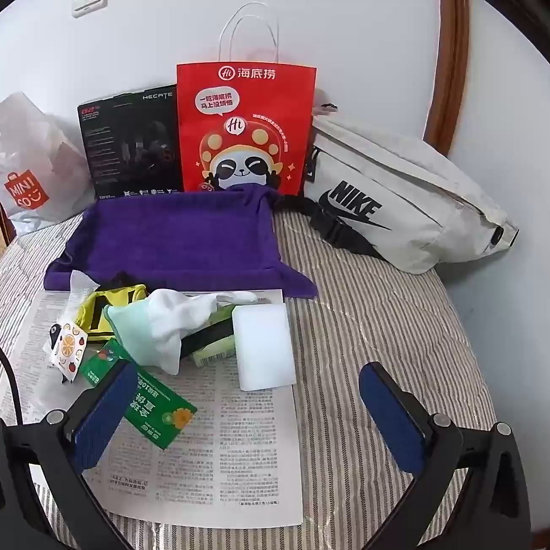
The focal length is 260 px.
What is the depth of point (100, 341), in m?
0.259
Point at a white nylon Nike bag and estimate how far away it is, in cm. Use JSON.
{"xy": [392, 188], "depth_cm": 32.7}
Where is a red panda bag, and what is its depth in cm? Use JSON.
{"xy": [244, 115], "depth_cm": 37.2}
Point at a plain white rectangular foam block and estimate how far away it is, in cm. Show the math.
Pixel: (265, 359)
Opposite edges: (258, 304), (268, 388)
Span in pixels = sqrt((268 - 258)^2 + (388 - 304)^2) = 85 px
True span: about 8.0 cm
Distance = focal length * true span / span in pixels = 260 * 8.0 / 85 = 24.5 cm
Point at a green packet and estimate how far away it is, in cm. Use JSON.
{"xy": [157, 411], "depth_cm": 22.1}
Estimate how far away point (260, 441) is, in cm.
21.2
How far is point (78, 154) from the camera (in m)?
0.417
